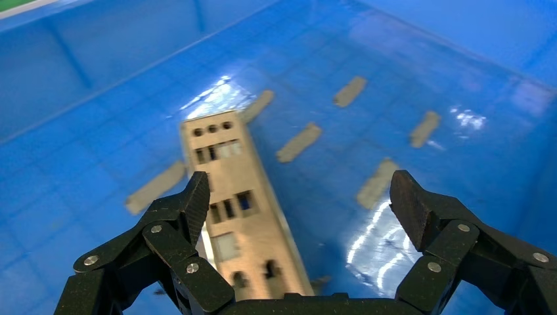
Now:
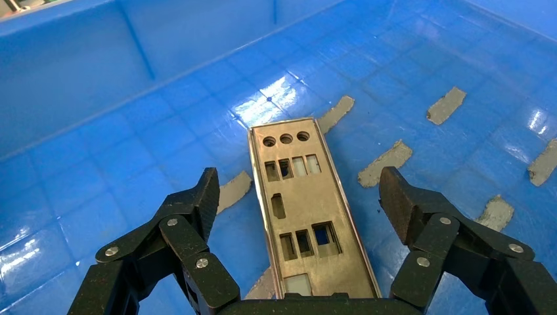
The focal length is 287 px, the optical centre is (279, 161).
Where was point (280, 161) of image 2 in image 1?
[208, 147]
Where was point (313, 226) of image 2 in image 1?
[236, 195]
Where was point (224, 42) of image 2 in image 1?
[155, 50]
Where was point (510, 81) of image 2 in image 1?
[401, 68]
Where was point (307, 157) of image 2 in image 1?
[231, 141]
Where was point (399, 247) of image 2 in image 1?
[310, 206]
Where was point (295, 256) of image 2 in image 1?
[220, 219]
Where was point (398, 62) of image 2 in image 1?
[311, 59]
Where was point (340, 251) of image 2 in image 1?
[259, 212]
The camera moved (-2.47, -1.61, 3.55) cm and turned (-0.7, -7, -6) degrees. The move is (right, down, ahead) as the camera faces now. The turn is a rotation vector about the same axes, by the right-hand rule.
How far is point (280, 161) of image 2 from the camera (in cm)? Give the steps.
In image 1: (208, 147)
Lens distortion: small
Without the rotation = (208, 147) rotated by (0.7, 7, 6) degrees = (246, 138)
Disparity in x = 246 - 280 = -34 px
Pixels from centre = 246 - 279 = -33 px
Depth = (focal length * move right - pixels from centre * move ahead) / disparity = (287 * (-2.47) - (-33) * 3.55) / (-34) = (-708.89 - (-117.15)) / (-34) = -591.74 / (-34) = 17.4 cm
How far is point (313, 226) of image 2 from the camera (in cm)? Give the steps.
In image 1: (236, 195)
Lens distortion: small
Without the rotation = (236, 195) rotated by (0.7, 7, 6) degrees = (268, 188)
Disparity in x = 268 - 313 = -45 px
Pixels from centre = 268 - 279 = -11 px
Depth = (focal length * move right - pixels from centre * move ahead) / disparity = (287 * (-2.47) - (-11) * 3.55) / (-45) = (-708.89 - (-39.05)) / (-45) = -669.84 / (-45) = 14.9 cm
